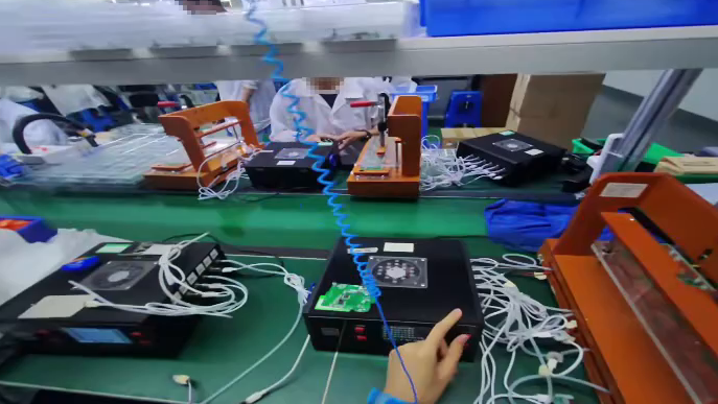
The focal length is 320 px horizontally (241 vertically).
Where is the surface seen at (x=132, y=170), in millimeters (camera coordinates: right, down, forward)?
(-750, -131, 1142)

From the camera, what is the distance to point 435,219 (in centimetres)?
101.0

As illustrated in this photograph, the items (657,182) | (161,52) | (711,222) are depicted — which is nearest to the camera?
(711,222)

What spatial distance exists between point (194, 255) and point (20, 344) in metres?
0.314

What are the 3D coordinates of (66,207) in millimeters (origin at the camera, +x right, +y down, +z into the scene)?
(-1098, 36, 1286)

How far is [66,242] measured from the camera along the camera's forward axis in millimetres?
688

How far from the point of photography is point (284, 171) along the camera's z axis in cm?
100.0

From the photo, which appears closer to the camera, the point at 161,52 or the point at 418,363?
the point at 418,363

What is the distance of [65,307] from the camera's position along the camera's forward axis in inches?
18.88

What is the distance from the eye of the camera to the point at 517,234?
734mm

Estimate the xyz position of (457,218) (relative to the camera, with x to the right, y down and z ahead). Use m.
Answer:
(0.308, 0.071, 0.986)

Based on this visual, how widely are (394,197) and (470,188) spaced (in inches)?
9.73

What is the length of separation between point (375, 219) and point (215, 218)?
604 mm

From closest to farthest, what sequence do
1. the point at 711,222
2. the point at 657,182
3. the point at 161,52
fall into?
1. the point at 711,222
2. the point at 657,182
3. the point at 161,52

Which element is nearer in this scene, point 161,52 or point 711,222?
point 711,222

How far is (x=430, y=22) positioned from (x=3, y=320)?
82.8 centimetres

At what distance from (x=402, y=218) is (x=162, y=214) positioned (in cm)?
86.1

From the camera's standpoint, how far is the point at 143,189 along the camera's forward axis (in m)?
1.135

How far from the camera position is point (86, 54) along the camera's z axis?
505mm

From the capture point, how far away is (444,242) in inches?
21.98

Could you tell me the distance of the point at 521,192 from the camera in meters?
0.957

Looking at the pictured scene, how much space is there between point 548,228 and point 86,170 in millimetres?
1471
